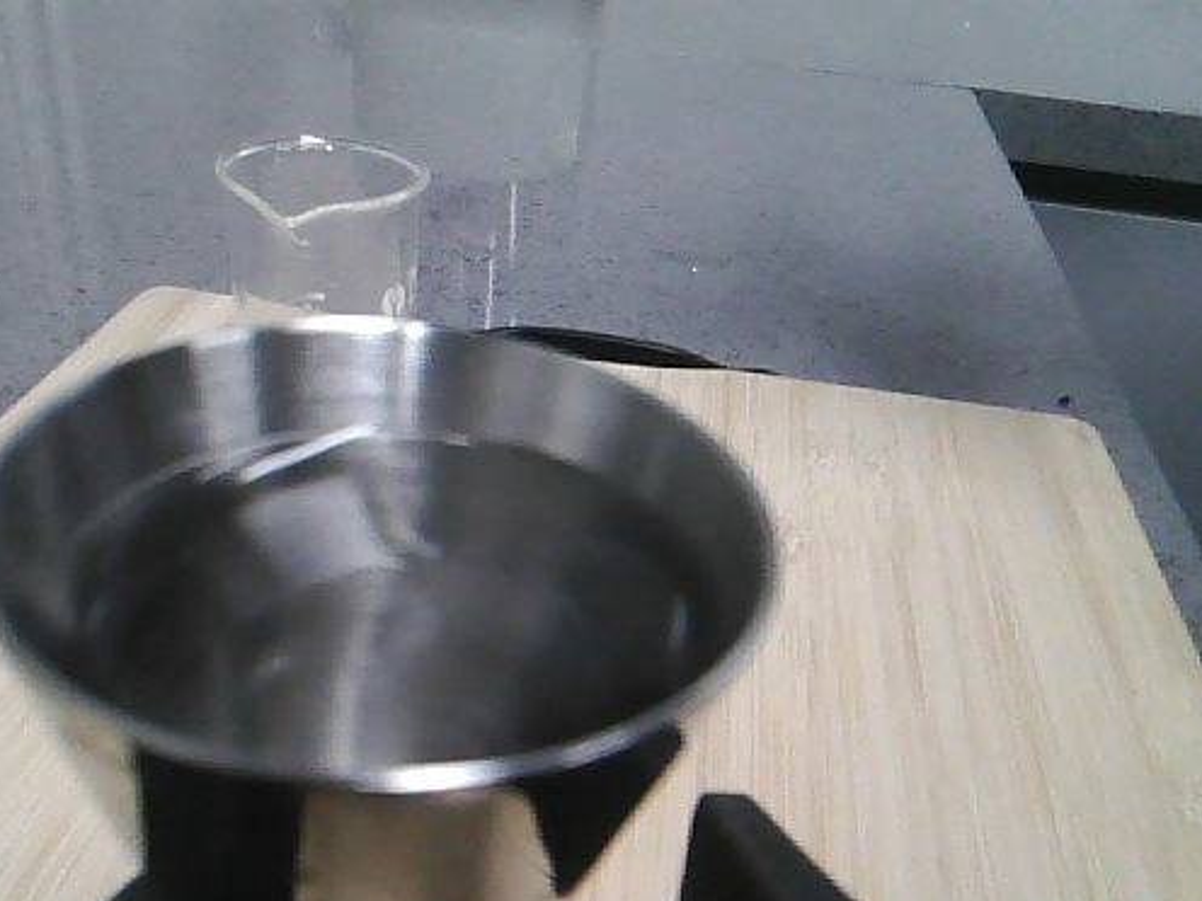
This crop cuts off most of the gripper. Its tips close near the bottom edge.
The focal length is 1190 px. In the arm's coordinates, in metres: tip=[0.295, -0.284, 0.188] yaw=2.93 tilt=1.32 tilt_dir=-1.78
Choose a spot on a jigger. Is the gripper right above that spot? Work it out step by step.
Jigger: at (369, 584)
Spot straight below the gripper: (481, 872)
Offset right in the image ≈ -0.011 m
Offset up in the image ≈ 0.007 m
Image right, in the arm's axes = (cos(yaw), sin(yaw)) = (cos(2.93), sin(2.93)) = (-0.978, 0.210)
Image up, in the arm's axes = (-sin(yaw), cos(yaw)) = (-0.210, -0.978)
Move = offset right · image right + offset up · image up = -0.011 · (-0.978, 0.210) + 0.007 · (-0.210, -0.978) = (0.009, -0.009) m
Target = tip + move = (0.295, -0.284) + (0.009, -0.009) = (0.304, -0.293) m
Distance to move = √(0.009² + (-0.009)²) = 0.013 m
Lined up (within 0.02 m)? 0.013 < 0.02, so yes
